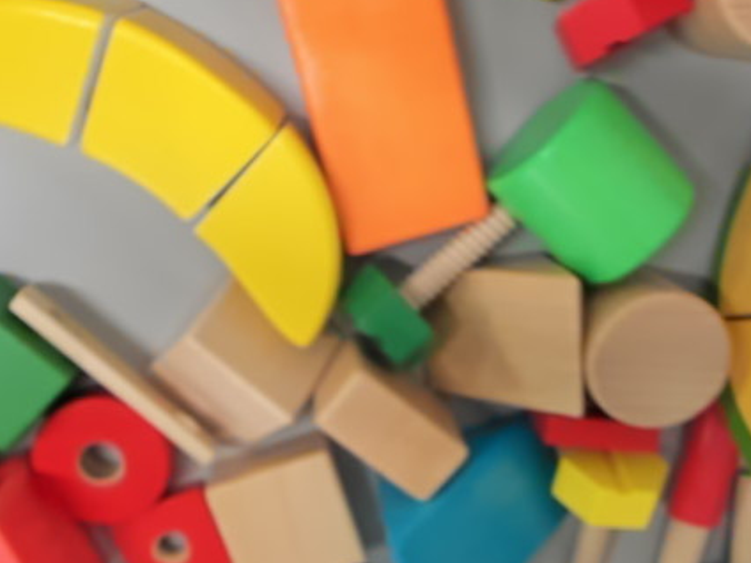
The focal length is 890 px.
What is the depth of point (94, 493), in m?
0.308
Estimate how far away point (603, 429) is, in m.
0.283
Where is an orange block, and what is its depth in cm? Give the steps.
Location: (367, 20)
Edge pixels: (309, 108), (460, 71)
Apparent span = sqrt((460 - 309)^2 + (108 - 71)^2) = 155 px
Physical span: about 4.5 cm
Distance from the camera = focal length * physical span / apparent span = 890 * 4.5 / 155 = 25.8 cm
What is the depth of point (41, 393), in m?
0.278
